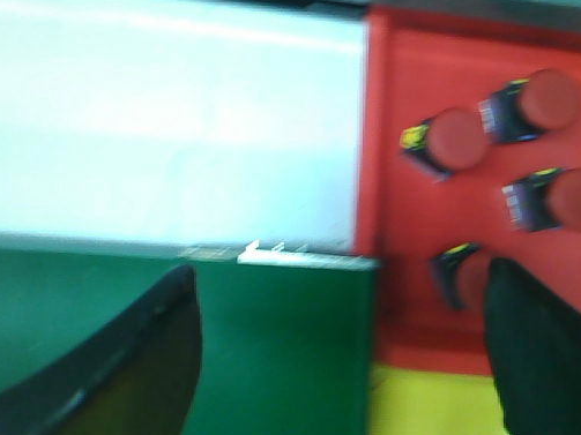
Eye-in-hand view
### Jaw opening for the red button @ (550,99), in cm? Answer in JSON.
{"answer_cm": 3.6}

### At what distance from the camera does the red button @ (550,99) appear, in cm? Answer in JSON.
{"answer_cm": 34.1}

